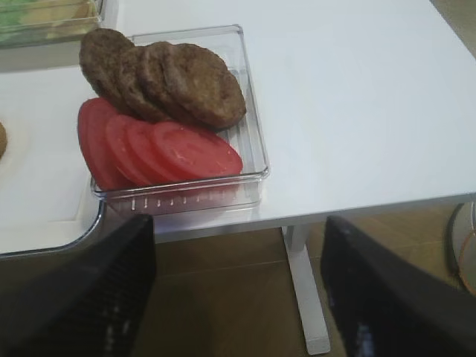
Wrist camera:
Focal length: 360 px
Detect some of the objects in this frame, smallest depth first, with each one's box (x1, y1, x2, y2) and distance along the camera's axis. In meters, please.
red tomato slice: [106, 115, 154, 186], 0.266 m
red tomato slice: [77, 98, 134, 190], 0.271 m
red tomato slice: [126, 120, 184, 183], 0.275 m
red tomato slice: [149, 121, 243, 179], 0.294 m
clear plastic tray: [91, 25, 269, 215], 0.308 m
brown meat patty: [116, 47, 171, 122], 0.311 m
brown meat patty: [137, 42, 197, 124], 0.312 m
white tray: [0, 46, 103, 254], 0.315 m
brown meat patty: [80, 28, 135, 114], 0.317 m
brown meat patty: [162, 44, 246, 129], 0.329 m
brown meat patty: [0, 123, 7, 159], 0.349 m
clear plastic tray: [0, 0, 103, 48], 0.396 m

